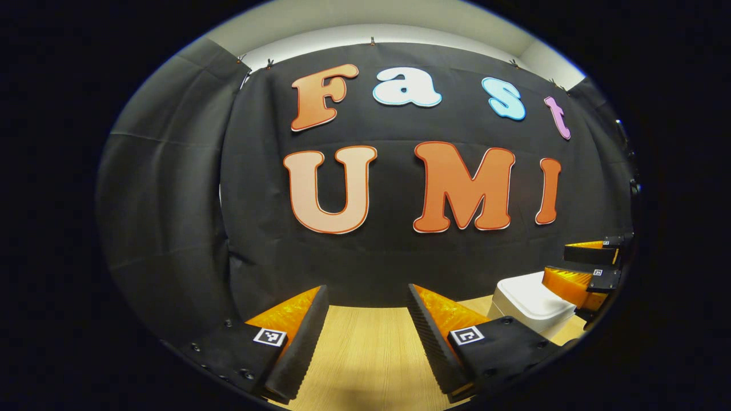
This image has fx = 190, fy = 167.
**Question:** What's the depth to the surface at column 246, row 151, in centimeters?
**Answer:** I'd estimate 47.3 centimeters.

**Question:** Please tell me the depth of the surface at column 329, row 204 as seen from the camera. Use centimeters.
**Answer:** Somewhere near 55.0 centimeters.

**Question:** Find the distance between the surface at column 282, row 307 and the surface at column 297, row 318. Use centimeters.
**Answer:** Just about 1.8 centimeters.

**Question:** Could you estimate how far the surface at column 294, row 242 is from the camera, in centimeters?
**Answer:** Roughly 58.7 centimeters from the viewpoint.

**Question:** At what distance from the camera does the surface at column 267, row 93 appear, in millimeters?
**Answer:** 520 millimeters, roughly.

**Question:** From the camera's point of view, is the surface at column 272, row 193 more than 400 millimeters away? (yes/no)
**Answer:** yes

